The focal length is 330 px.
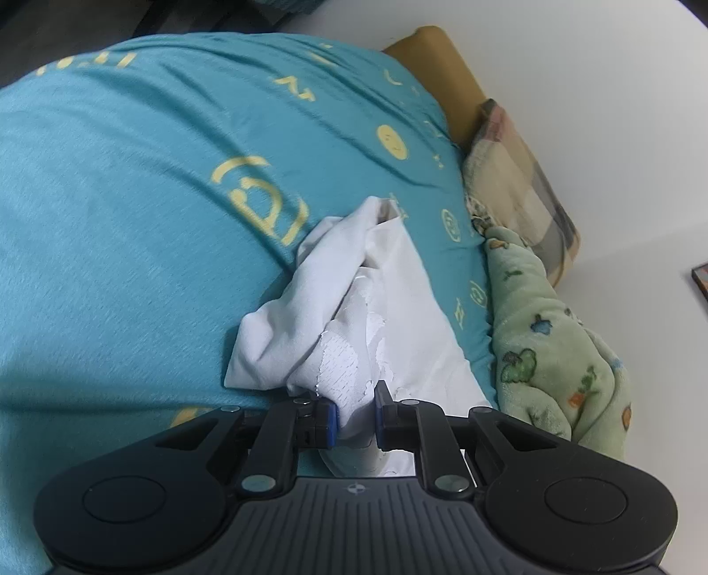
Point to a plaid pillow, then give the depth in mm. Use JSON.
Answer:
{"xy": [517, 186], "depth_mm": 854}

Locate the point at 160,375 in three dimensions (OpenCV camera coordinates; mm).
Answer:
(-87, 30, 125)

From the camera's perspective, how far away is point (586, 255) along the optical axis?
1.172 meters

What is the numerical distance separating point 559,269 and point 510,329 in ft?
2.176

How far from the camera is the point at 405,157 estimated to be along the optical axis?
1.587 ft

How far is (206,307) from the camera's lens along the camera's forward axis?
0.155m

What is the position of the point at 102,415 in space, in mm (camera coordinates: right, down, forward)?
(-103, 43, 98)

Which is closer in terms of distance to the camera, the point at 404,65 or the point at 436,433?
the point at 436,433

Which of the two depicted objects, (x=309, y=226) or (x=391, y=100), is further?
(x=391, y=100)

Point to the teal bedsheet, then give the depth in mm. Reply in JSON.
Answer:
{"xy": [132, 221], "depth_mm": 130}

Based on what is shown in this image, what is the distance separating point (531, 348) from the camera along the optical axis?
0.539 metres

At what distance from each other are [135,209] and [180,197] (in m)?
0.030

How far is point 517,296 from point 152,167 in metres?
0.660

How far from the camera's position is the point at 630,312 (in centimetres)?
88.2

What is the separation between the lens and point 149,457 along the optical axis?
60 millimetres

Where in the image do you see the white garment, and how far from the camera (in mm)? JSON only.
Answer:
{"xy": [354, 310], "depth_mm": 160}

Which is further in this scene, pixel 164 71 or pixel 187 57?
pixel 187 57

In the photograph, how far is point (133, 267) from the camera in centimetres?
12.6

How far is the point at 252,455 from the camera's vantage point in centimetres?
7.0

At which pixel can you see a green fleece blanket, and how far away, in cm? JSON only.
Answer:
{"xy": [552, 350], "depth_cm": 52.8}

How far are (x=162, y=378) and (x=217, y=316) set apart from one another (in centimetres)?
4.5
